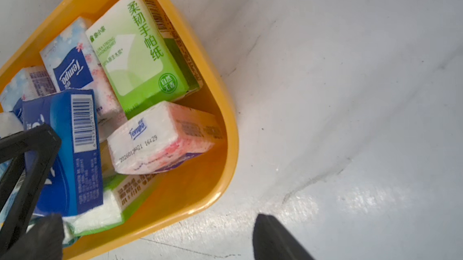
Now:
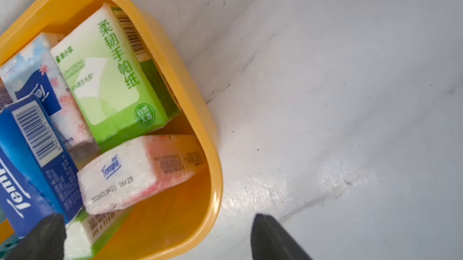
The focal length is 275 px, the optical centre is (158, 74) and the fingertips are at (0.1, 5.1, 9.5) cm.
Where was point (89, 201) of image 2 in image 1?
[117, 161]
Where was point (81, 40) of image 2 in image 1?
[113, 20]
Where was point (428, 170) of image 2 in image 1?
[424, 144]
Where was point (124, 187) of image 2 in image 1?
[149, 145]
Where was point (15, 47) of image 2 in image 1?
[55, 31]
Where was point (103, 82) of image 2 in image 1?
[131, 56]
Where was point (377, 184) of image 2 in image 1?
[376, 159]
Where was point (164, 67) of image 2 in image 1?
[186, 41]
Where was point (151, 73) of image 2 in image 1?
[173, 49]
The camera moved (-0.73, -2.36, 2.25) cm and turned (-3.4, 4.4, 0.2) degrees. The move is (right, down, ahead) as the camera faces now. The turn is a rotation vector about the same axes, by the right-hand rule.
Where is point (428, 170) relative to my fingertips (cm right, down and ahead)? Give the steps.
In image 1: (424, 144)
Lens distortion: small
With the camera's turn undone = (424, 144) rotated by (3.4, -4.4, -0.2) degrees = (383, 122)
Disparity in y = 122 - 170 = -48 px
Pixels from centre = 122 - 74 = 48 px
Depth = (focal length · move down - pixels from centre · move ahead) / disparity = (275 · (-2.36) - 48 · 2.25) / (-48) = (-649 - 108) / (-48) = -757 / (-48) = 15.8 cm
Right of the camera ≈ 15.6 cm
Down from the camera ≈ 5.2 cm
From the fingertips = (right, down, depth) - fingertips = (15.6, 5.2, 15.8) - (0.1, 5.1, 9.5) = (15.5, 0.1, 6.3) cm
If I closed now, would that point be between the fingertips? no
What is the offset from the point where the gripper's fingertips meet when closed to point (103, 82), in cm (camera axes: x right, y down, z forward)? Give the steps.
In image 1: (131, 56)
Lens distortion: small, but non-square pixels can throw off triangulation
Depth ≈ 16.2 cm
Right of the camera = (x - centre x) · depth / focal length = (103 - 158) · 16.2 / 275 = -3.2 cm
Down from the camera = (y - centre y) · depth / focal length = (82 - 74) · 16.2 / 275 = 0.5 cm
From the fingertips = (right, down, depth) - fingertips = (-3.2, 0.5, 16.2) - (0.1, 5.1, 9.5) = (-3.3, -4.6, 6.7) cm
If I closed now, would that point be between the fingertips? no
